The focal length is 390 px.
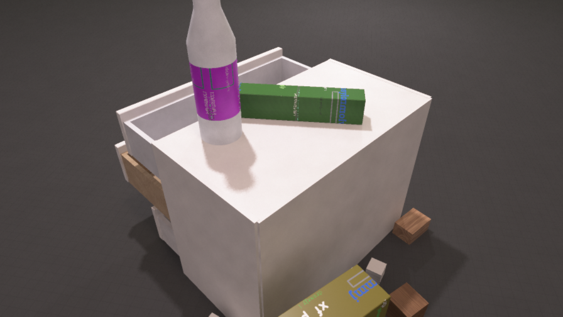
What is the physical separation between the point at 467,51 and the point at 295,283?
133.2 cm

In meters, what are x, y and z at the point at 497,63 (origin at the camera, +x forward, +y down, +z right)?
(1.451, -0.348, 0.795)

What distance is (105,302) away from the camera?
2.249 ft

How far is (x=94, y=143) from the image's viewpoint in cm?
105.7

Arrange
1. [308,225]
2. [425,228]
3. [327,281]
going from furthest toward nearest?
[425,228] → [327,281] → [308,225]

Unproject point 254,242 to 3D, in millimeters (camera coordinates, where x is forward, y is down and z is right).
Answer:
(454, 97, -31)

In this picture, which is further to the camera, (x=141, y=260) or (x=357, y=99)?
(x=141, y=260)

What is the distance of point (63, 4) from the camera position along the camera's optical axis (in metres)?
2.02

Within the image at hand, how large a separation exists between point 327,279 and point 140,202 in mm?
460

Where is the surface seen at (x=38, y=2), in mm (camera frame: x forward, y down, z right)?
(2033, -802, -1252)

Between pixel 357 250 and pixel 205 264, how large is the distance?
10.77 inches

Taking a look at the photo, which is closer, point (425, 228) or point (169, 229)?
point (169, 229)

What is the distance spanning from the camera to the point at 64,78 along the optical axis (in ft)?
4.46

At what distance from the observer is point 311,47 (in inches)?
61.89

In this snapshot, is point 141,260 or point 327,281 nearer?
point 327,281

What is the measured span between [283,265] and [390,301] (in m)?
0.23

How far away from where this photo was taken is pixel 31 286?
0.71 metres

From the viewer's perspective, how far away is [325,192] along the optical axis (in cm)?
51.6

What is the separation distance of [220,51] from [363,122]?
24.3 cm

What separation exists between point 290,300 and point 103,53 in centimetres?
132.0

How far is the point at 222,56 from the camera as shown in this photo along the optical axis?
471 mm

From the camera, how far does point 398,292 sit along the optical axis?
2.126ft

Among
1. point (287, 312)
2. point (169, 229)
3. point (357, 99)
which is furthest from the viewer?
point (169, 229)
